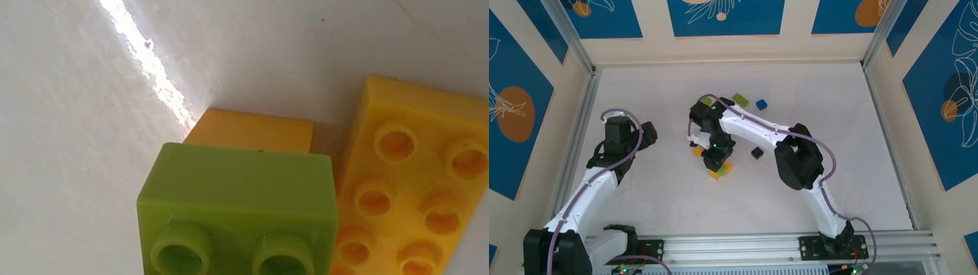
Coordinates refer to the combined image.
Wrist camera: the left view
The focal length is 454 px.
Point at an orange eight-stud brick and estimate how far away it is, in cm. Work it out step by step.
Location: (422, 197)
Opposite edges: (342, 164), (471, 217)
Apparent size = √((471 − 342)² + (217 − 164)²) = 139 px
Real size ≈ 3.3 cm
Depth = focal length × real size / apparent size = 454 × 3.3 / 139 = 10.8 cm
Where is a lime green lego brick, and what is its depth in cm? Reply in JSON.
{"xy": [237, 253], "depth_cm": 7.5}
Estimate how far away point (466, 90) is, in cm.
11.4
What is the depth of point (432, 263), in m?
0.112
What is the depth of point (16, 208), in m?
0.172
